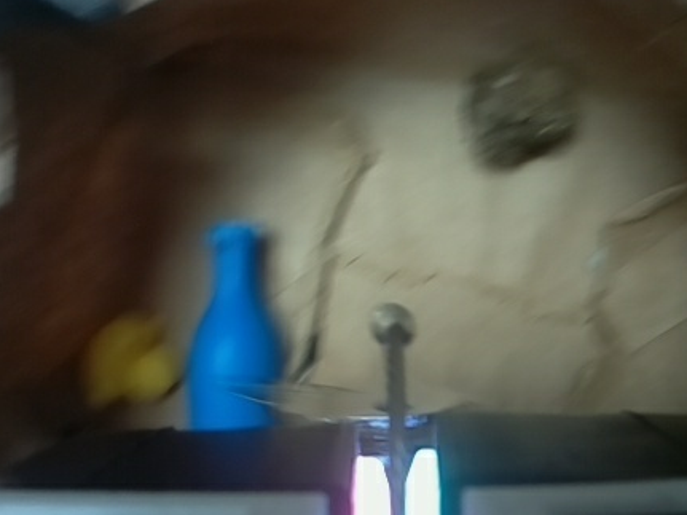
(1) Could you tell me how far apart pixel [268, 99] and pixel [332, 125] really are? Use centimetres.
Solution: 2.7 cm
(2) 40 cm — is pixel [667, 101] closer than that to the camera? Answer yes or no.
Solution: yes
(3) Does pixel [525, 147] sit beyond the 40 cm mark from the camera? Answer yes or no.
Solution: no
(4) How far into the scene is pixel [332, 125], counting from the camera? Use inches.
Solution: 7.9 in
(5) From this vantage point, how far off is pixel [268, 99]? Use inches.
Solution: 8.0 in
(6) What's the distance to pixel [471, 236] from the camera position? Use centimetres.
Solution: 19.3 cm
